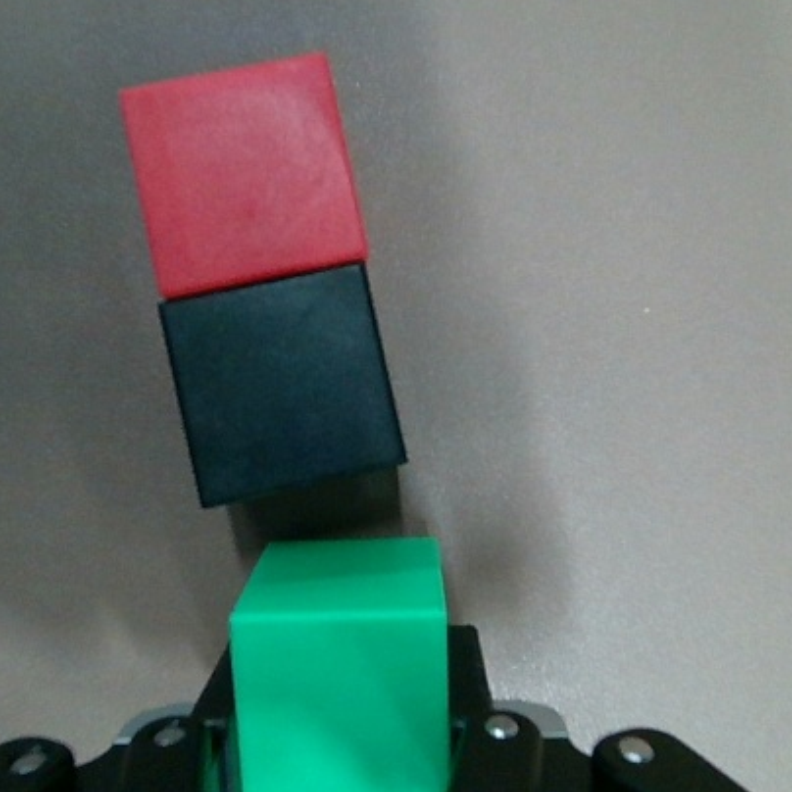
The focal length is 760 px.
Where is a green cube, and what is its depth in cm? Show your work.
Position in the image: (336, 622)
Opposite edges: (234, 678), (446, 671)
Size in the image = √((446 − 234)² + (678 − 671)²) = 212 px
True size ≈ 3.5 cm
Depth = focal length × true size / size in the image = 760 × 3.5 / 212 = 12.5 cm
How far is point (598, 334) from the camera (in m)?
0.166
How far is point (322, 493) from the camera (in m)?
0.162
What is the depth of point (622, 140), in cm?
16.7
